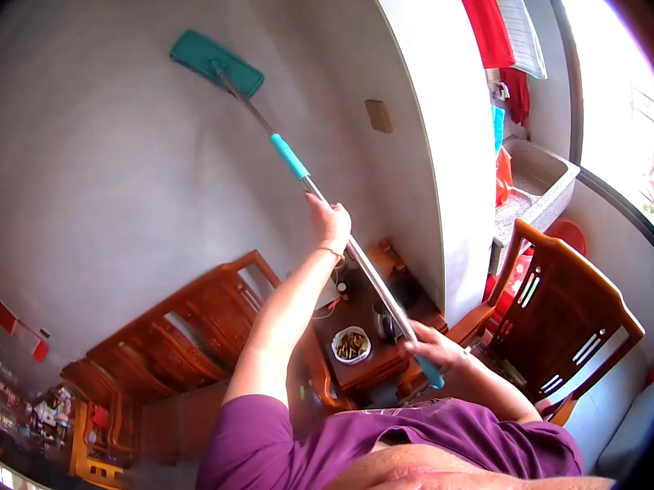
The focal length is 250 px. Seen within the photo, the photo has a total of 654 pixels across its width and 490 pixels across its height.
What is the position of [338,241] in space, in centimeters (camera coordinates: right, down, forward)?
(2.0, -0.7, 44.0)

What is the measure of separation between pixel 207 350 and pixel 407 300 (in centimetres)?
104.8

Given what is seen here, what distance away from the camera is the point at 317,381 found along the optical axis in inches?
33.96

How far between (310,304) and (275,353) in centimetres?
10.3

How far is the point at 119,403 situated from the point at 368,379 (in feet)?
5.356

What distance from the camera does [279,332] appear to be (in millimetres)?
346

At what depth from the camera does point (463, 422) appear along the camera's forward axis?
0.207 metres

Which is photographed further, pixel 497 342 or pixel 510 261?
pixel 497 342

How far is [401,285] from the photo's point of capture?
1144 mm

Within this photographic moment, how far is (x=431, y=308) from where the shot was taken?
1.023 m

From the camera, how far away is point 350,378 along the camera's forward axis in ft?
3.203

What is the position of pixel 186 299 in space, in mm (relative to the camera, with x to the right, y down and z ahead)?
(-592, 232, 933)

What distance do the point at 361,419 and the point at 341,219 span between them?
33.0cm

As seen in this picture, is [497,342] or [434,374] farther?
[497,342]

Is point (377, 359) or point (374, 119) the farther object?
point (377, 359)

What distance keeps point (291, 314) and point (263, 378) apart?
0.106 m

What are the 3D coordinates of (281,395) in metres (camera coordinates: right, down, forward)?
(-0.058, 0.202, 0.292)

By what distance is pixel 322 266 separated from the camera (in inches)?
16.22

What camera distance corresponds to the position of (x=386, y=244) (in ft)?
4.007

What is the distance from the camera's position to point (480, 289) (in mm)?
988

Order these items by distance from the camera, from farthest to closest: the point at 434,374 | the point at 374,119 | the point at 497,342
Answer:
the point at 497,342 → the point at 374,119 → the point at 434,374

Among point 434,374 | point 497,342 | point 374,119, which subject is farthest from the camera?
point 497,342

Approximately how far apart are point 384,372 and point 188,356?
39.26 inches
